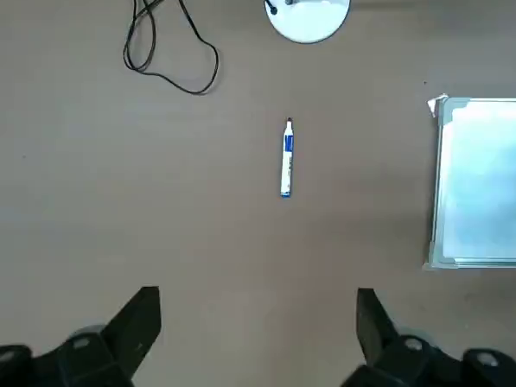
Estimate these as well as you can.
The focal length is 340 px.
Q1. The gripper must shift which way to line up with the marker at (289,134), left or right?
A1. Right.

Q2. how far ahead of the gripper tips is the marker at (289,134) along its axis
Give it in cm.
A2. 43.5 cm.

